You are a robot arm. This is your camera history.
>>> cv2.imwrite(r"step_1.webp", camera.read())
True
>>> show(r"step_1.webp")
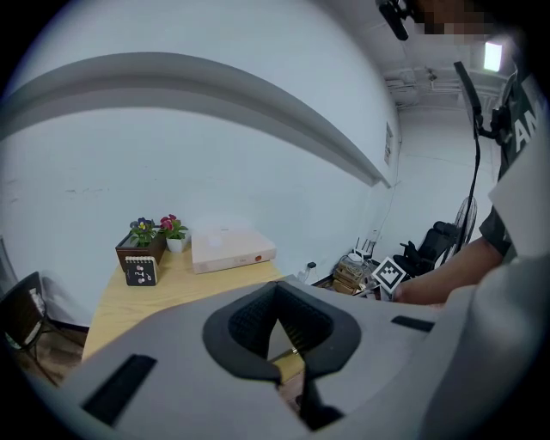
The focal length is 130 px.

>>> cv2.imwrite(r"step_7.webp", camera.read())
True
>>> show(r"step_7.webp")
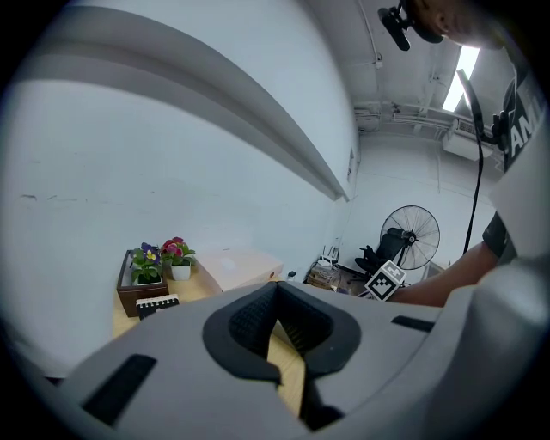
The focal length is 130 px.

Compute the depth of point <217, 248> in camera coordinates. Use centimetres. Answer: About 56.6 cm
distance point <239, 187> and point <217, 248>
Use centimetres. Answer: About 30.4 cm
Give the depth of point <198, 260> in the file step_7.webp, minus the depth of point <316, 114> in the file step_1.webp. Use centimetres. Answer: -12.7 cm
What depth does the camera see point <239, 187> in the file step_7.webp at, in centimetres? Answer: About 59.2 cm
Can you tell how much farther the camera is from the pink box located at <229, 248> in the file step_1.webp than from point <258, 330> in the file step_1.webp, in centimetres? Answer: About 39.2 cm
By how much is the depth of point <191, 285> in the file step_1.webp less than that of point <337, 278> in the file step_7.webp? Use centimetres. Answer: 140.0 cm
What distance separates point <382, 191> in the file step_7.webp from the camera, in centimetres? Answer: About 209.7 cm
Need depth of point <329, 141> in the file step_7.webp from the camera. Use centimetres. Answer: About 94.1 cm
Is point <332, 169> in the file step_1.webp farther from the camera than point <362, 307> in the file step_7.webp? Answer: Yes
